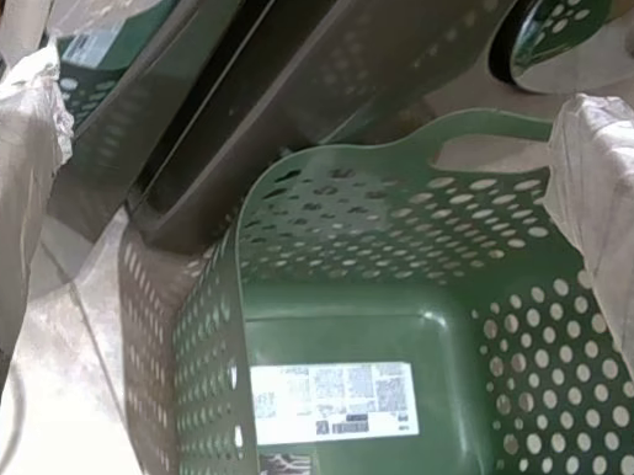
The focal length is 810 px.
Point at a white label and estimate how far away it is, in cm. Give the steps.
Position in the image: (331, 403)
Opposite edges: (332, 363), (338, 441)
Apparent size = √((338 - 332)² + (441 - 363)²) = 78 px
True size ≈ 7.4 cm
Depth = focal length × true size / apparent size = 810 × 7.4 / 78 = 76.8 cm
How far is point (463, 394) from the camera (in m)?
0.81
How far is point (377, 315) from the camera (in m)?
0.81
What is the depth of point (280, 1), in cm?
38.4
